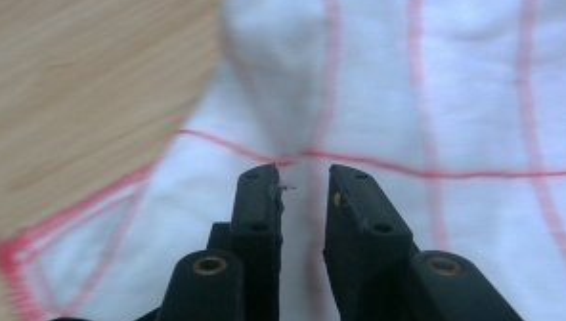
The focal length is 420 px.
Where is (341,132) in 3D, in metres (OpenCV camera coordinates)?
(0.024, -0.011, 0.173)

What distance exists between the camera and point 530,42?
19.4 centimetres

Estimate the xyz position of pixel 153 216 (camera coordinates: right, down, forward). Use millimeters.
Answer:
(-52, 23, 163)

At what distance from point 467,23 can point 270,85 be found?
97mm

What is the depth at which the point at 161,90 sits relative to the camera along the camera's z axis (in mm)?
200

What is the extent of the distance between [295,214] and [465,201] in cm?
6.3

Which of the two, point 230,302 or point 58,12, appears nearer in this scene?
point 230,302

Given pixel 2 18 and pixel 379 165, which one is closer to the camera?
pixel 379 165

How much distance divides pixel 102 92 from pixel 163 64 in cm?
3.3

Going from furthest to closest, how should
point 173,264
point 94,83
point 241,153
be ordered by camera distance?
point 94,83 > point 241,153 > point 173,264

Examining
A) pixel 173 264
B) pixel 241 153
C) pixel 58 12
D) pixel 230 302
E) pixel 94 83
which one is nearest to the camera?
pixel 230 302

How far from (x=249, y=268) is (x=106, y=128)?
0.14 metres

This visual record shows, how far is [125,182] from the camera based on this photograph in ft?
0.57

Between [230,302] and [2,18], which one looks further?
[2,18]

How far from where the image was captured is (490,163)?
162 millimetres

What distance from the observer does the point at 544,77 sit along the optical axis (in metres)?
0.18

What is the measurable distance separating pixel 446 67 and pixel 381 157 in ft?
0.19

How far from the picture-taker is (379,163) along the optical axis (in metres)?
0.17

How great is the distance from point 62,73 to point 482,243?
21.1 centimetres

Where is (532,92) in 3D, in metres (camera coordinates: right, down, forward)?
(0.104, -0.028, 0.179)

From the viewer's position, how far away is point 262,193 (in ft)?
0.30

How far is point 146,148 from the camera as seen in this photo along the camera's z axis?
0.598ft

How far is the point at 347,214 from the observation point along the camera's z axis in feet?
0.28
